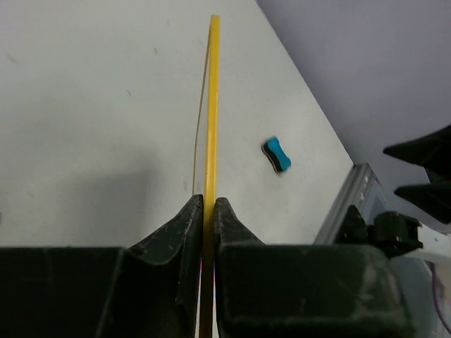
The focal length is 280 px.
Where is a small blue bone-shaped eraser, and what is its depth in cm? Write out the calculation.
Location: (271, 148)
Edges: (267, 140), (285, 170)
Apparent size = sqrt((285 - 267)**2 + (170 - 140)**2) = 35 px
Actual size ~ 7.2 cm
Distance from the camera = focal length * actual size / apparent size = 280 * 7.2 / 35 = 57.6 cm
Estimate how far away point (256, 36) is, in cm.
66.2
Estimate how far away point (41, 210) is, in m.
0.306
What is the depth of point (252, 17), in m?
0.676
